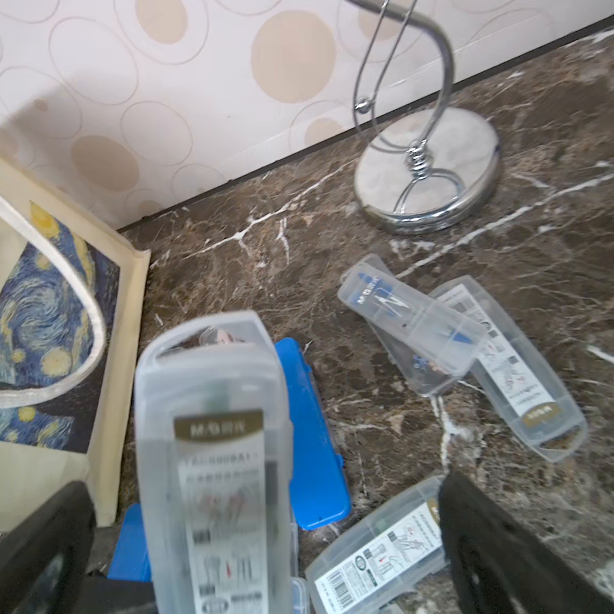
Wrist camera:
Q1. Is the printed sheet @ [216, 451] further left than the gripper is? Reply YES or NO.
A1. YES

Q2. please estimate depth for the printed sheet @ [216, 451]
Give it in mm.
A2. 97

